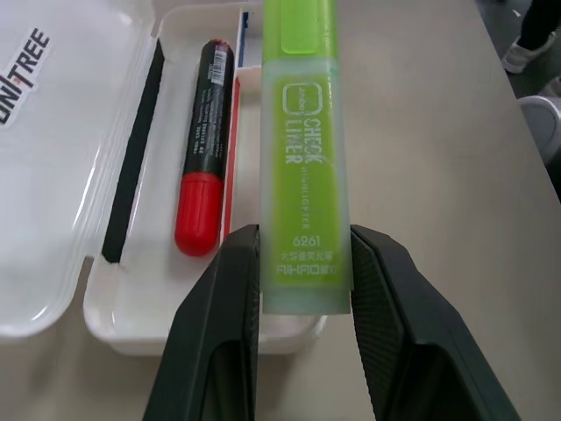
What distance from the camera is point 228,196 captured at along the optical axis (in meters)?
0.149

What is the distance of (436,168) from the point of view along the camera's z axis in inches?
6.15

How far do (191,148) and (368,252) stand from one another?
0.331ft

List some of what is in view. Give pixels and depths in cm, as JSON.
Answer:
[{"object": "highlighter", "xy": [305, 167], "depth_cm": 9.7}, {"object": "red cap", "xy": [198, 218], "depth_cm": 13.4}]

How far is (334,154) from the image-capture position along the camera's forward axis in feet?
0.325

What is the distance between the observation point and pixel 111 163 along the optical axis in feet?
0.500

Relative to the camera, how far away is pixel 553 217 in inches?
5.60

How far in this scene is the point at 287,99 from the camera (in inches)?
4.06

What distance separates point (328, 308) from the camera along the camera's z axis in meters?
0.090

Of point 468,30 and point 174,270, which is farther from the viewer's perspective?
point 468,30

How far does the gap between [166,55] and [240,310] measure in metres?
0.190

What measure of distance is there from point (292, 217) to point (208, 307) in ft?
0.120

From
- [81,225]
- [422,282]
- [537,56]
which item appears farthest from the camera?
[537,56]

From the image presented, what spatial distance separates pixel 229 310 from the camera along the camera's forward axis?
6.6 centimetres

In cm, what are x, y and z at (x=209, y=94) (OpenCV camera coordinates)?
(-3.4, -5.7, 16.7)

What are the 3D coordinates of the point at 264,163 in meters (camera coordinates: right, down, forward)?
(-0.005, -0.014, 0.101)

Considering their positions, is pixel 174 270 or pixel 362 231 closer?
pixel 362 231

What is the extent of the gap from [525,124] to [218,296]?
178mm
